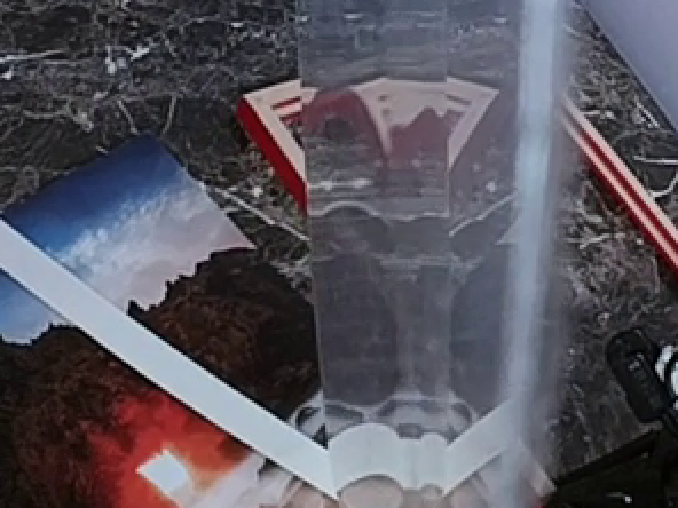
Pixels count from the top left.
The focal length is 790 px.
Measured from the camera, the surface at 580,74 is 82 cm away.
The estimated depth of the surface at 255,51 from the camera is 61 cm.
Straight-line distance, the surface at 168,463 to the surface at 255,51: 34 cm.
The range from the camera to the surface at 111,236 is 47 cm.
